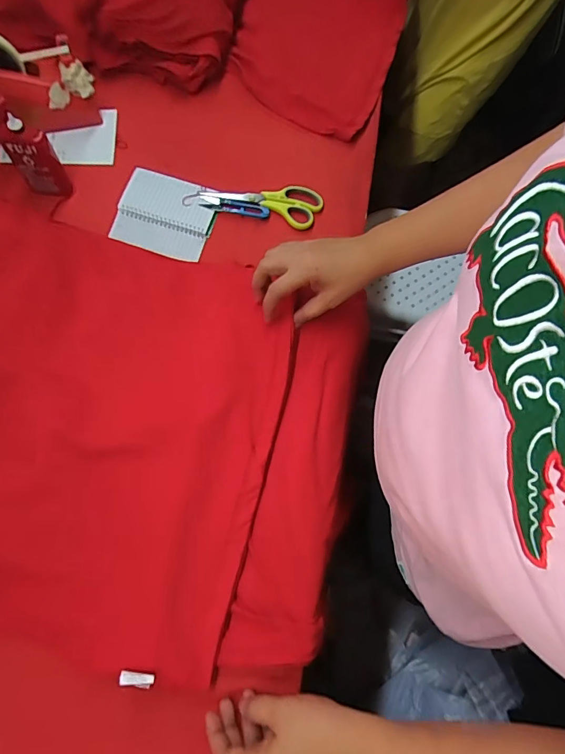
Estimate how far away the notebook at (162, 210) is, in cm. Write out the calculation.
Edge pixels: (118, 200), (211, 231)
Actual size: about 14.4 cm
Size in pixels = sqrt((211 - 118)^2 + (231 - 200)^2) = 98 px
Focal length: about 400 px
Distance from the camera = focal length * actual size / size in pixels = 400 * 14.4 / 98 = 58.8 cm
